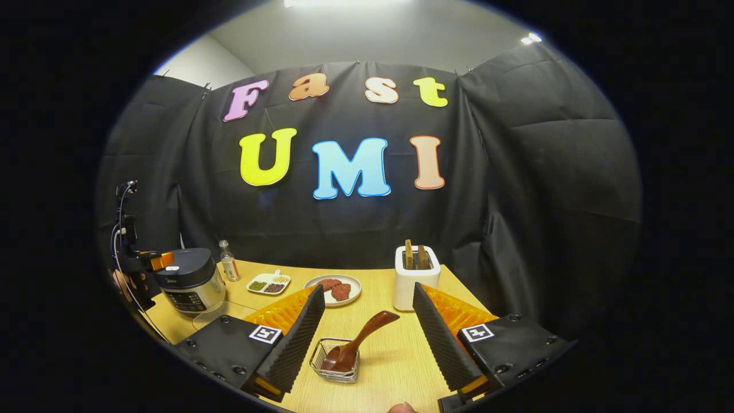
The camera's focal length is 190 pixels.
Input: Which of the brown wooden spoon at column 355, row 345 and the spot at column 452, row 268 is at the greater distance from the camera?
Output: The spot at column 452, row 268
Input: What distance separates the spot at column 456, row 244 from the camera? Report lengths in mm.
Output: ~924 mm
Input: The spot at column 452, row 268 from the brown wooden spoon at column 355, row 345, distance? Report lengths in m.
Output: ~0.878 m
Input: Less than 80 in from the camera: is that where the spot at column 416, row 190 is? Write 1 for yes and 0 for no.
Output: 1
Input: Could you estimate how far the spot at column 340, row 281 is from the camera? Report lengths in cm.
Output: ~63.0 cm
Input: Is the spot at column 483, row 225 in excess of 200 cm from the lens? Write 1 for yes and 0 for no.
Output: 0
